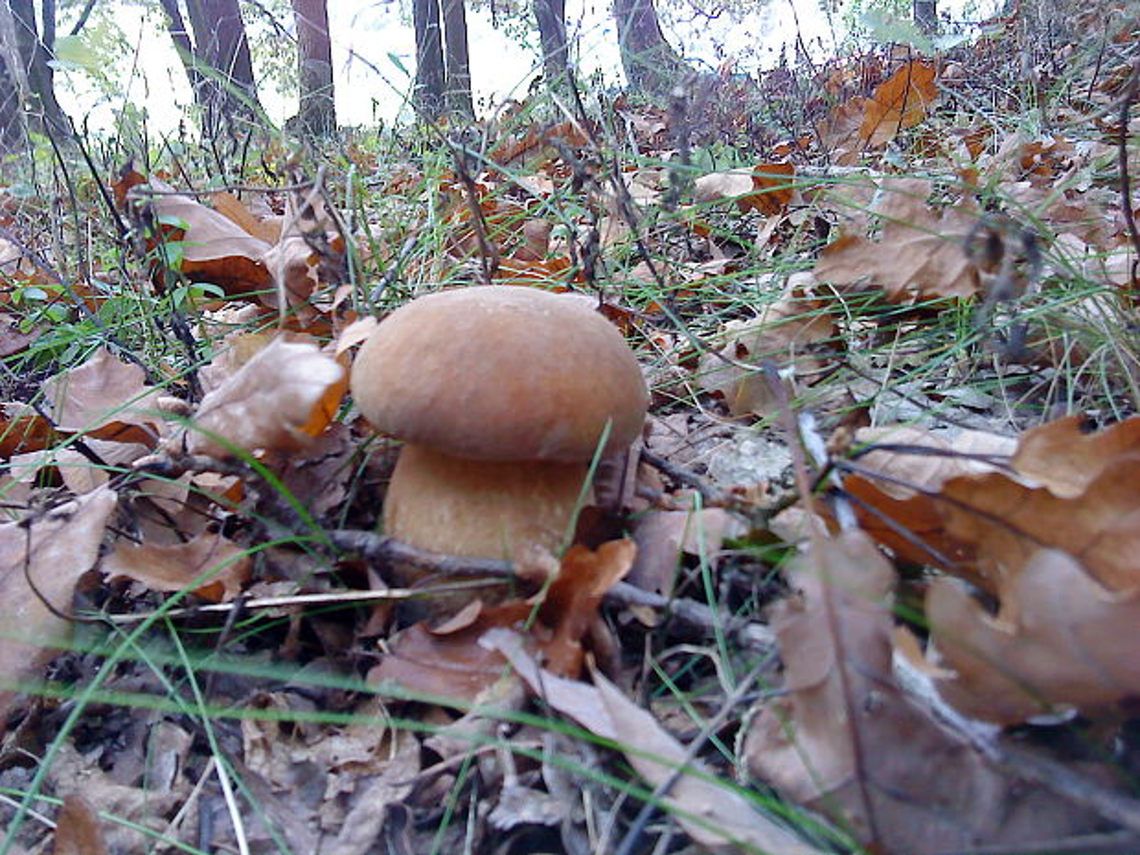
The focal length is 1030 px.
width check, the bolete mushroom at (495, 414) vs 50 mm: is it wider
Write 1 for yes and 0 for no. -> 1
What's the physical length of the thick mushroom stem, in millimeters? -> 57 mm
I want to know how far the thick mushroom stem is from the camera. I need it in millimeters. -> 304 mm
